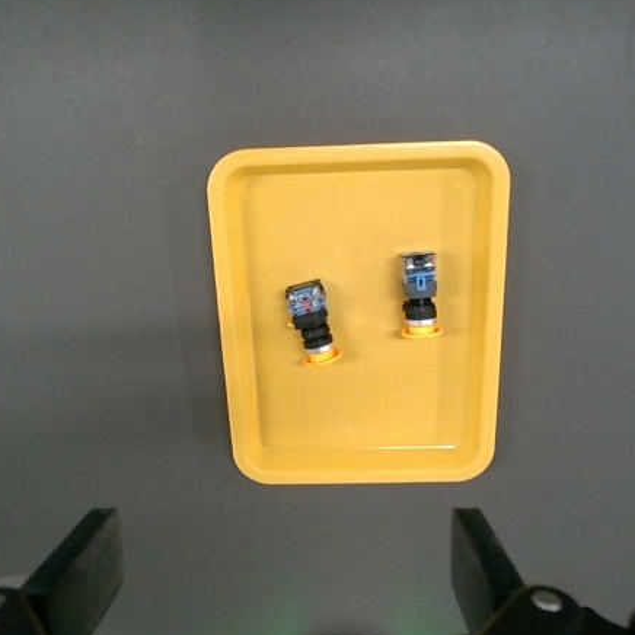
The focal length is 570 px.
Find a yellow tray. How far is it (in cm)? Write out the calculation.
Position in the image: (404, 408)
Edge pixels: (357, 146), (368, 481)
Span in pixels = √((368 − 357)² + (481 − 146)²) = 335 px
Real span ≈ 33.2 cm
Depth = focal length × real span / span in pixels = 570 × 33.2 / 335 = 56.5 cm
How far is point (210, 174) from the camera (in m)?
0.523
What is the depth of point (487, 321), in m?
0.527
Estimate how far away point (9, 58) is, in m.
0.501
